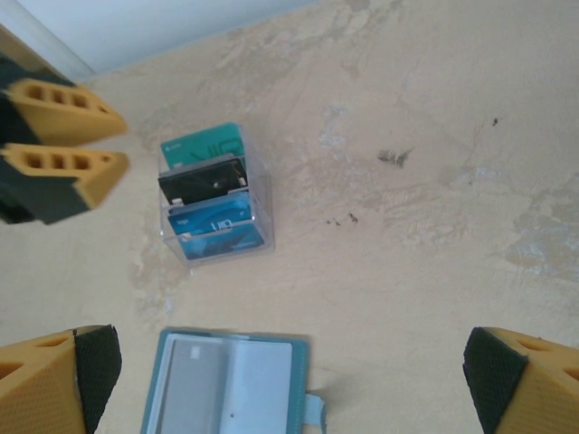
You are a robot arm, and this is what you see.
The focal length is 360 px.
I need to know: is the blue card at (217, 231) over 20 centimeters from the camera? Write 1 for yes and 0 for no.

1

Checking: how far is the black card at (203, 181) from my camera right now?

35.9 centimeters

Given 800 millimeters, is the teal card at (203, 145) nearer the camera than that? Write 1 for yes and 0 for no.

1

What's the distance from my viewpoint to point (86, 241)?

46.1 centimeters

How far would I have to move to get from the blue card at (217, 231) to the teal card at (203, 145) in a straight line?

9.0 centimeters

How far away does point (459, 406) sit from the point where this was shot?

26.4 centimeters

